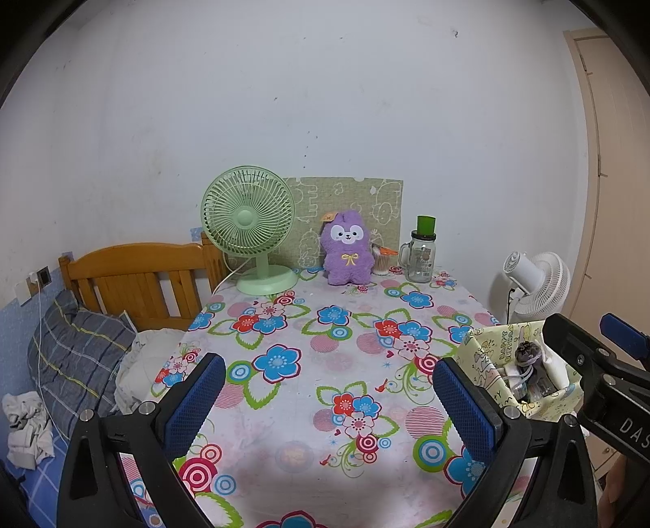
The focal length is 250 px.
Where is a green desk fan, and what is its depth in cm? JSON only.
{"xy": [254, 228], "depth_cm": 52.1}
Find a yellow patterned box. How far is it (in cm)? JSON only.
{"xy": [484, 358], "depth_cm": 25.8}
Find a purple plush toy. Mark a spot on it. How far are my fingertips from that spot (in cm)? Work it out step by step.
Where the fingertips would meet: at (327, 348), depth ≈ 13.1 cm
Purple plush toy: at (346, 248), depth ≈ 66.5 cm
Forward = object depth - fingertip depth = 66.5 - 13.1 = 53.4 cm
Right of the fingertips ≈ 5.2 cm
Down from the fingertips ≈ -13.0 cm
Straight-line distance = √(forward² + right² + down²) = √(53.4² + 5.2² + (-13.0)²) = 55.2 cm
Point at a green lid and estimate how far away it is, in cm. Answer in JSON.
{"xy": [426, 225], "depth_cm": 63.1}
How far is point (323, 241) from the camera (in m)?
0.699
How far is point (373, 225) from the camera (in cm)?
76.3
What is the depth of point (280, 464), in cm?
23.6
